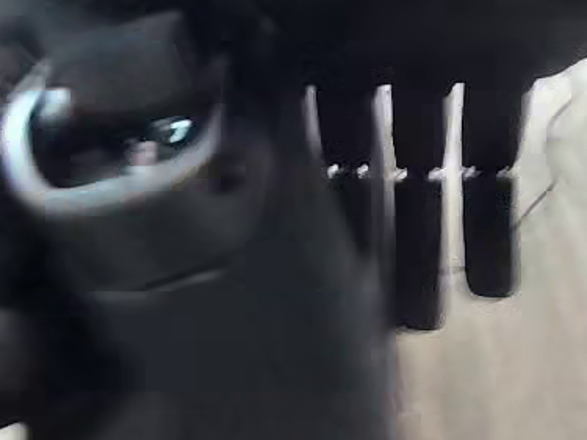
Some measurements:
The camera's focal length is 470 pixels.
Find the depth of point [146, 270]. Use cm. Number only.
6.4

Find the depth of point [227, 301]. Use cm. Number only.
7.1

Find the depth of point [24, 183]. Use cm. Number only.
5.8

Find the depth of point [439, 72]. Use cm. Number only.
6.1

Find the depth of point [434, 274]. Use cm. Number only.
10.4

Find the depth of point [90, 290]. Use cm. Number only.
6.4

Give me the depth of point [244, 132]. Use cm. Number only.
6.1

